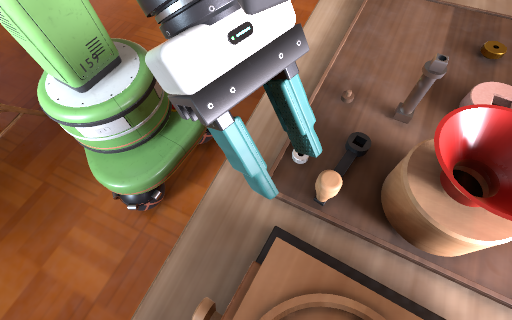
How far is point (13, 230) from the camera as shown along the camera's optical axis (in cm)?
115.6

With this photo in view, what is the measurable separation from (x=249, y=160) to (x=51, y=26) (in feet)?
2.60

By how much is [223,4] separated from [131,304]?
3.782ft

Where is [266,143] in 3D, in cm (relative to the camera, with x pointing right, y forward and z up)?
(1.5, 37.7, 2.3)

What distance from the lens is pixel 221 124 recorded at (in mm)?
174

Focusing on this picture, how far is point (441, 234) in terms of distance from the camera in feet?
0.81

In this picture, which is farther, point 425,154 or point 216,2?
point 425,154

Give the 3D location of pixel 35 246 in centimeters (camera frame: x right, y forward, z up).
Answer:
(-92.9, 111.8, -36.4)

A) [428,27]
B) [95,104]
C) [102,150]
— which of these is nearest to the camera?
[428,27]

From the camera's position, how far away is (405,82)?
0.41 m

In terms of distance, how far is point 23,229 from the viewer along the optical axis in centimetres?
115.6

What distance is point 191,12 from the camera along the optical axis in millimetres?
141

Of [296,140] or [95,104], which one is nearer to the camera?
[296,140]

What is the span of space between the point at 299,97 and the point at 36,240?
1.40m

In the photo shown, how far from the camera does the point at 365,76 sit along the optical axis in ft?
1.39

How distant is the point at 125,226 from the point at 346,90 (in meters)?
1.09

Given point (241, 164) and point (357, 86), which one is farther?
point (357, 86)

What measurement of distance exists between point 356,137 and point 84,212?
1.25 meters

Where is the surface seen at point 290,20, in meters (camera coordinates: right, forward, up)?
(0.023, 0.175, 0.092)

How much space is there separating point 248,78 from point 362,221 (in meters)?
0.23

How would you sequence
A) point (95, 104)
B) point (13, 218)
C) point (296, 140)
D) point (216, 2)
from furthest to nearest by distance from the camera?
point (13, 218) → point (95, 104) → point (296, 140) → point (216, 2)

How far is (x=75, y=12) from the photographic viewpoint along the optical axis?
2.349ft

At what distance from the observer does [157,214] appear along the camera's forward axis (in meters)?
1.17
